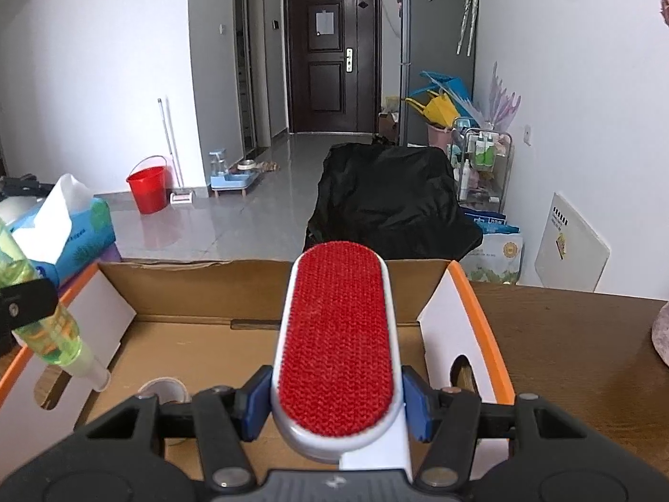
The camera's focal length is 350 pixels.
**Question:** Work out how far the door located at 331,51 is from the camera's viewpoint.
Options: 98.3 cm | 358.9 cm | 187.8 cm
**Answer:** 358.9 cm

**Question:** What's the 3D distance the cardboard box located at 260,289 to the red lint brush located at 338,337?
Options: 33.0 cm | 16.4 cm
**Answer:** 16.4 cm

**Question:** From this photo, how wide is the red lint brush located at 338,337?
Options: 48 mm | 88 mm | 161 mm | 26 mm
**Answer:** 48 mm

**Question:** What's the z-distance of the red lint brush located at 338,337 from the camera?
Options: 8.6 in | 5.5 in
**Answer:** 5.5 in

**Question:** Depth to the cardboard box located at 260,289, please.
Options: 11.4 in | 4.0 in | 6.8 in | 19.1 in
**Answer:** 11.4 in

